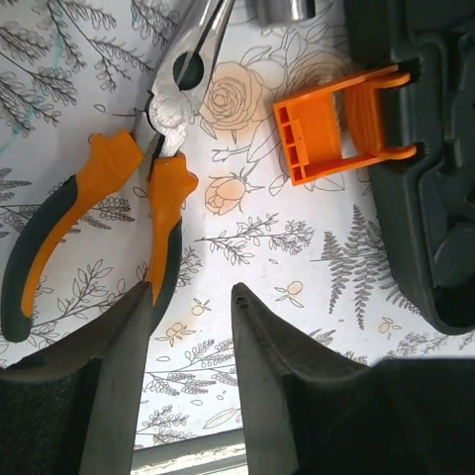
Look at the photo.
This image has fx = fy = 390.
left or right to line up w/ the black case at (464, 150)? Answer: Right
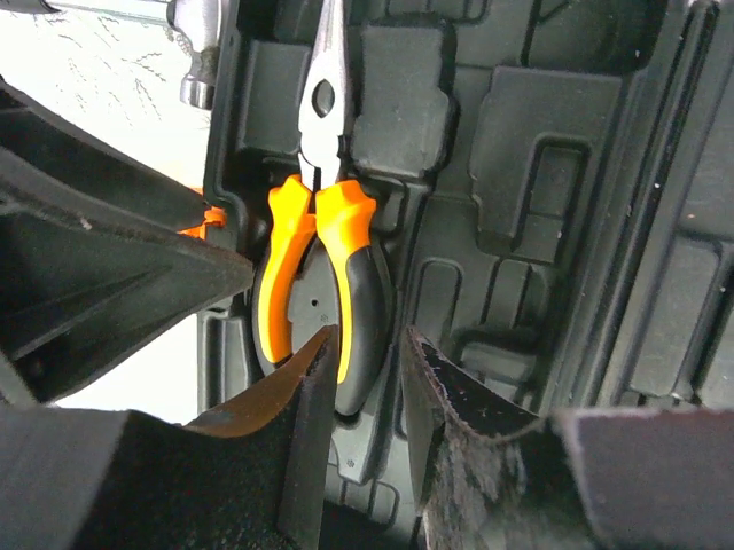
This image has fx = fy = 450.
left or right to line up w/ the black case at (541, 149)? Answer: Right
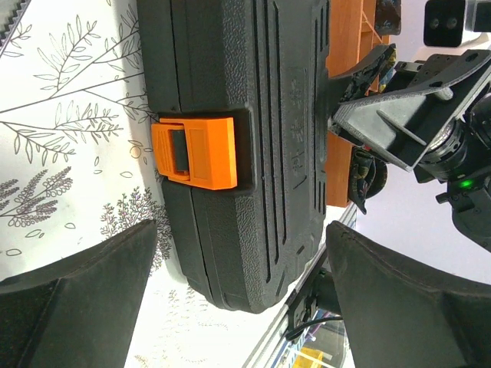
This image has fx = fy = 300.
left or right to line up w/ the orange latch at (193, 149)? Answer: Left
